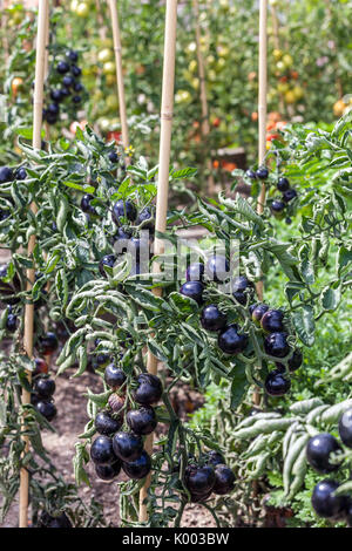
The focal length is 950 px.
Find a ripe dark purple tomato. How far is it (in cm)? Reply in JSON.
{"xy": [322, 453], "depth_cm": 97.5}
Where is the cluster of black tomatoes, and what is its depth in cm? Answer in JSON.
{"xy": [232, 330], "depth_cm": 119.9}
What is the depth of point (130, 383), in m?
1.192
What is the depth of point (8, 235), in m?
1.414
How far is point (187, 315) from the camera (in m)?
1.211
